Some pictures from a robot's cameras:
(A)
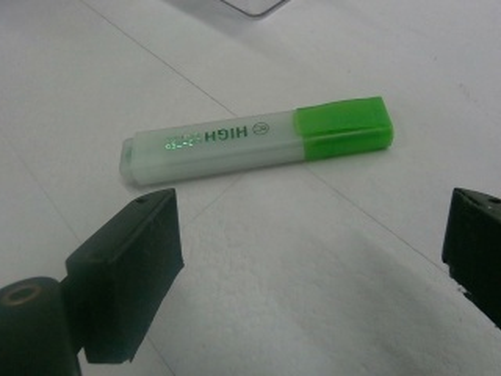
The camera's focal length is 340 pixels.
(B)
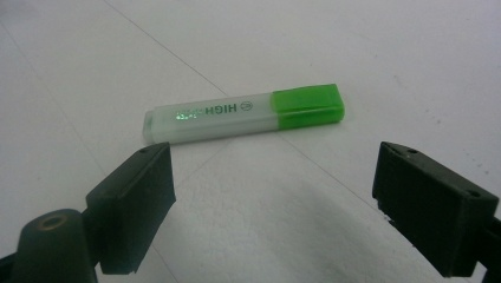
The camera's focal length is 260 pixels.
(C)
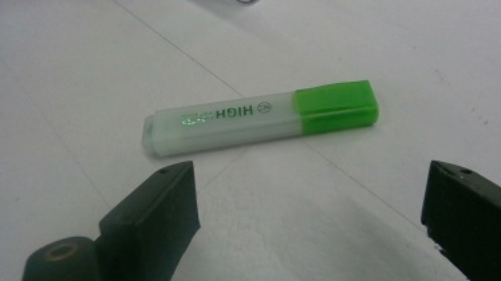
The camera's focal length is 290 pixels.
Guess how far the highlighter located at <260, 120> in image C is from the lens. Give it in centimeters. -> Around 14.7 centimetres.
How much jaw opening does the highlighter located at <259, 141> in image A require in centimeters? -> Around 2.4 centimetres.
